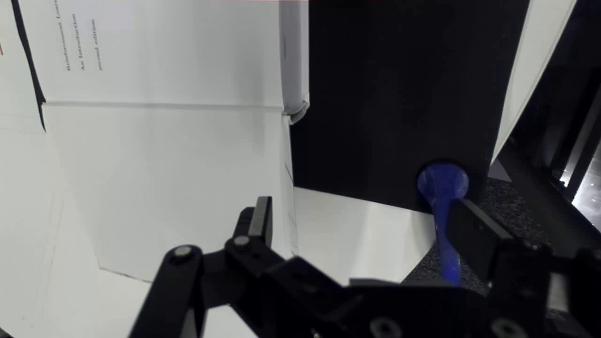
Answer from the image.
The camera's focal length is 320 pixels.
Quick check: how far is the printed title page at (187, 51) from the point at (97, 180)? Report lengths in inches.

6.2 inches

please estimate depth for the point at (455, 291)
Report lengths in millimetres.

87 millimetres

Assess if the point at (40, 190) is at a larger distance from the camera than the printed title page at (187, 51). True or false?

true

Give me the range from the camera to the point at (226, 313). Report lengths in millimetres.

331 millimetres

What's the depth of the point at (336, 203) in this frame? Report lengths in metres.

0.246 metres

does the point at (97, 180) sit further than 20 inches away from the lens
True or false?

false

